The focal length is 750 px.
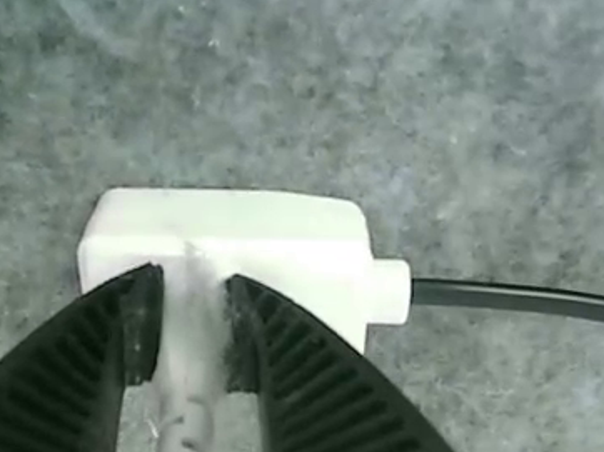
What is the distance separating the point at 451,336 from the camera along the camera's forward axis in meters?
0.138

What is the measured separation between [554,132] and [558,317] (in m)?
0.036

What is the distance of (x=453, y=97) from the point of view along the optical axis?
0.112 meters

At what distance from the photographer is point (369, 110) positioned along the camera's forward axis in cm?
11.4

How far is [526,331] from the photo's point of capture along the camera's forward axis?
0.448 feet

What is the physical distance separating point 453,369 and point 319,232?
40 millimetres

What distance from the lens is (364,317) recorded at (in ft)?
0.433

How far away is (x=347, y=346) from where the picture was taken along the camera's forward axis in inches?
4.41

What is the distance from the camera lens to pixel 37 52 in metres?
0.110

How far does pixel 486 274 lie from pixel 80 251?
2.71 inches

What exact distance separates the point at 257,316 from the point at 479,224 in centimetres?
3.9

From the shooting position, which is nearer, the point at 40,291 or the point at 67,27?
the point at 67,27

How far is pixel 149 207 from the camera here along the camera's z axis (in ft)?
0.404

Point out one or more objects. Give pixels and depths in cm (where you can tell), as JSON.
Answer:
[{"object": "plug", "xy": [181, 437]}, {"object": "socket block", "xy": [231, 246], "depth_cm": 12.1}]

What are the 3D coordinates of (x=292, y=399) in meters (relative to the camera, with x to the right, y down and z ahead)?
(-0.001, 0.023, 0.104)

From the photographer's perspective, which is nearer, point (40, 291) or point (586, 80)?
point (586, 80)

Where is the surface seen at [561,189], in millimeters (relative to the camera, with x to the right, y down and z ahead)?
(40, -6, 120)
